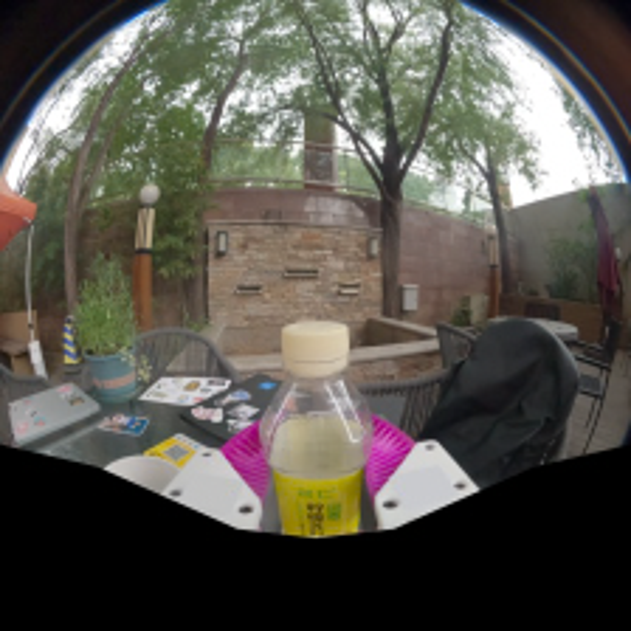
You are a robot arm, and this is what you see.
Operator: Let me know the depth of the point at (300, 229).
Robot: Around 3.28 m
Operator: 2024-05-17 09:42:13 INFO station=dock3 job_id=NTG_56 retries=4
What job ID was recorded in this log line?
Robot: The job ID recorded is NTG_56.
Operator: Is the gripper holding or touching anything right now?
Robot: Yes, it appears to be holding a clear plastic bottle with a yellow label between its magenta fingers.
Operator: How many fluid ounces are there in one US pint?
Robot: 16 fluid ounces
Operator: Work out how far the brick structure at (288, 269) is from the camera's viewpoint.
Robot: Around 3.30 m
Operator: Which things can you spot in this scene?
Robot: Bottle, plants, laptop, stickers, chairs, table, trees, stone wall, lamps
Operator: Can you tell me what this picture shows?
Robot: It shows a walled outdoor patio with trees, seen from behind a gripper, with a table and woven chairs around it and a drink bottle up close.
